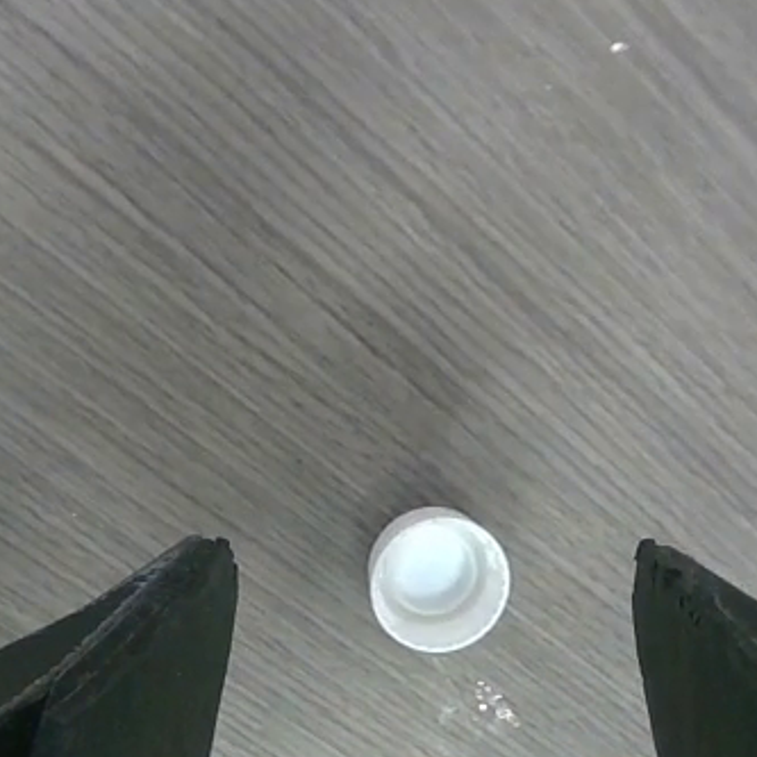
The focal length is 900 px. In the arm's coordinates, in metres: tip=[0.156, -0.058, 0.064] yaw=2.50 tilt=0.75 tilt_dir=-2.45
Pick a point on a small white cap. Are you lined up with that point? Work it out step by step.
Small white cap: pixel (437, 567)
Spot straight below the gripper: (380, 505)
Gap right in the picture: about 0.010 m
Gap up in the picture: about -0.012 m
Picture right, in the arm's axes = (cos(yaw), sin(yaw)) = (cos(2.50), sin(2.50)) = (-0.801, 0.598)
Picture up, in the arm's axes = (-sin(yaw), cos(yaw)) = (-0.598, -0.801)
Move = gap right * picture right + gap up * picture up = 0.010 * (-0.801, 0.598) + (-0.012) * (-0.598, -0.801) = (-0.001, 0.016) m
New position = tip + move = (0.156, -0.058) + (-0.001, 0.016) = (0.155, -0.042) m
Length of the move = sqrt((-0.001)^2 + 0.016^2) = 0.016 m
Lined up (within 0.02 m)? 0.016 < 0.02, so yes
